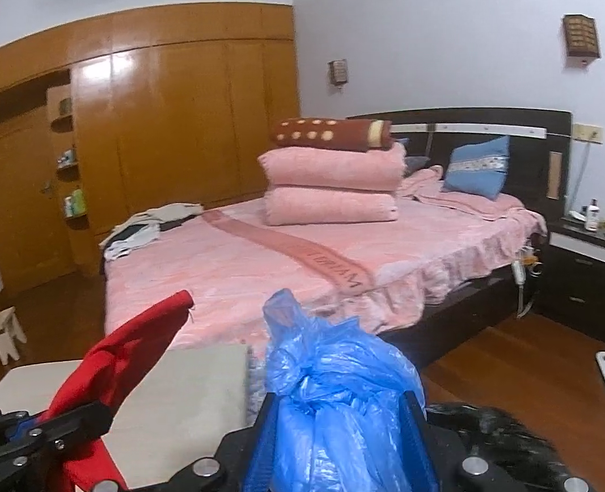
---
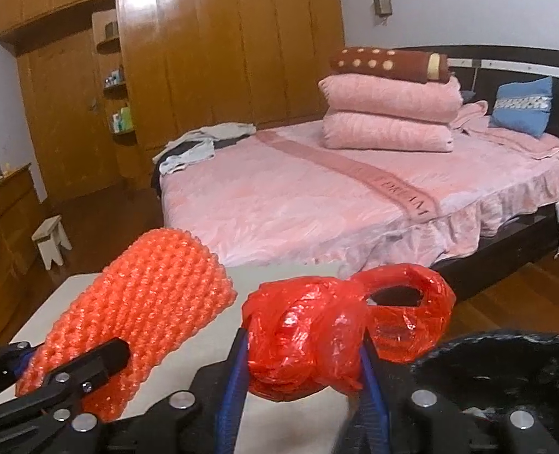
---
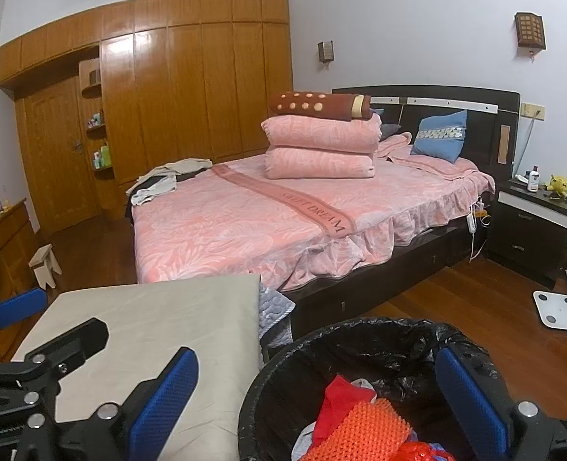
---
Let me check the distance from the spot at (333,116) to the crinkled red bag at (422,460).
About 145.4 cm
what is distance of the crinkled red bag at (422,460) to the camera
About 24.3 cm
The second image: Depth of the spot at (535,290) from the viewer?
About 107.3 cm
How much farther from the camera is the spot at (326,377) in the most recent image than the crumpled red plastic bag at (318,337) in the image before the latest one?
30.4 cm
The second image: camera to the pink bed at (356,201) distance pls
About 95.3 cm
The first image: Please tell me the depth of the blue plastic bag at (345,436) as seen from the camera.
About 9.4 cm
